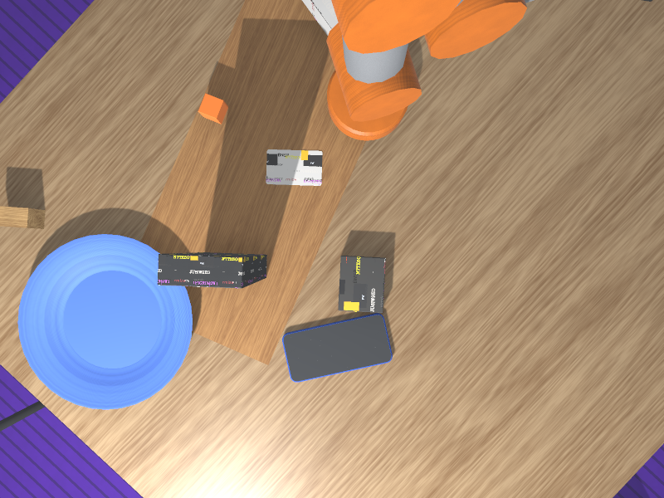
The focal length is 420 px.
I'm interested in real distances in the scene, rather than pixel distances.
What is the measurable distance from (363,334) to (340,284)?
0.088m

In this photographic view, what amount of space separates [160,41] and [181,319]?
430 mm

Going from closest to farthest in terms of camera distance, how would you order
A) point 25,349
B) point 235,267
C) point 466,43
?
point 466,43 → point 235,267 → point 25,349

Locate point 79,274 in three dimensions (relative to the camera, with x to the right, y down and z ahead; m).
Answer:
(-0.390, 0.039, 0.650)

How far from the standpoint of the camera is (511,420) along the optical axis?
0.651 metres

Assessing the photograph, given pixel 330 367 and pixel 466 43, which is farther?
pixel 330 367

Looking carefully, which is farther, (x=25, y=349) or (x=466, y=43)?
(x=25, y=349)

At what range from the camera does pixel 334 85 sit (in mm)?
617

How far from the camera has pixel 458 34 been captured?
1.314ft

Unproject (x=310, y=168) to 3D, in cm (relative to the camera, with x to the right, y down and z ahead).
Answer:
(-3.3, -12.5, 65.1)

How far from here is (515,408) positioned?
2.134ft

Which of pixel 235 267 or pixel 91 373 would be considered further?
pixel 91 373

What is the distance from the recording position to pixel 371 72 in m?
0.455

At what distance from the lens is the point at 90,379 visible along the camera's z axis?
25.46 inches

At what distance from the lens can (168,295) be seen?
64.5 centimetres

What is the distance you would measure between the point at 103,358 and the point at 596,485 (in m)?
0.787

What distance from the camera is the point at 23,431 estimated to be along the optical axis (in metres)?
1.503

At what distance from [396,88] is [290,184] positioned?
0.234 metres

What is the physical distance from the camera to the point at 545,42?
0.648m

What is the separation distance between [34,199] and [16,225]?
0.056 metres

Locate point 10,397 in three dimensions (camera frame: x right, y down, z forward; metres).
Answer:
(-1.148, 0.532, 1.503)

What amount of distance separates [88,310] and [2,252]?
16.3 cm

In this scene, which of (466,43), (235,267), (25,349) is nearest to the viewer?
(466,43)
